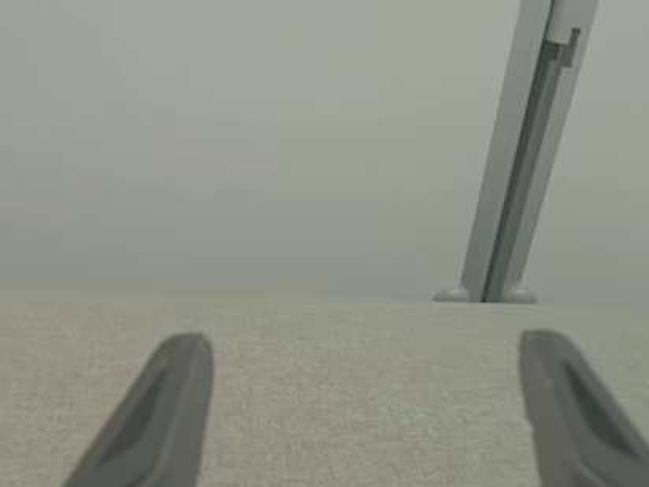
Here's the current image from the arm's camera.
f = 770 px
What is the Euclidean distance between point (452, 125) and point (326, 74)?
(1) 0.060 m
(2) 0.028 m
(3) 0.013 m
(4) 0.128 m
4
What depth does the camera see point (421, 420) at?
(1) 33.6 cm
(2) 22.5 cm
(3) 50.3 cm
1
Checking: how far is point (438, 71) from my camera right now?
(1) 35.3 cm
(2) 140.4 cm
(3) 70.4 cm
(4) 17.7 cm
3
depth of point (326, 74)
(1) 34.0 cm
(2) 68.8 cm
2
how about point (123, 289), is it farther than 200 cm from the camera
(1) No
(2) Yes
1
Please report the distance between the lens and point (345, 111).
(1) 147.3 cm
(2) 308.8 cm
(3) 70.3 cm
3
